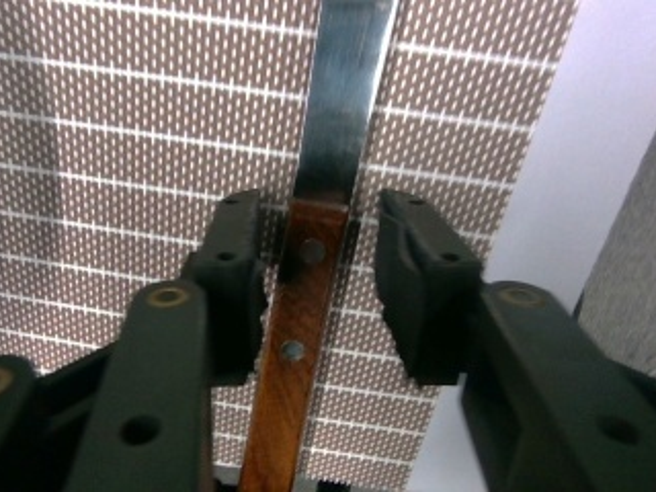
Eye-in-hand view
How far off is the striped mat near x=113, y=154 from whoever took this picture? ~10.1 cm
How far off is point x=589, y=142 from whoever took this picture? ~10.0 cm
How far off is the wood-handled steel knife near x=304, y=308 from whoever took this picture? ~11.1 cm
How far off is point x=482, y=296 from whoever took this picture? ~7.4 cm
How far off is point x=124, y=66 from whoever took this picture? ~9.3 cm
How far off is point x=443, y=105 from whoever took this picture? ~9.7 cm
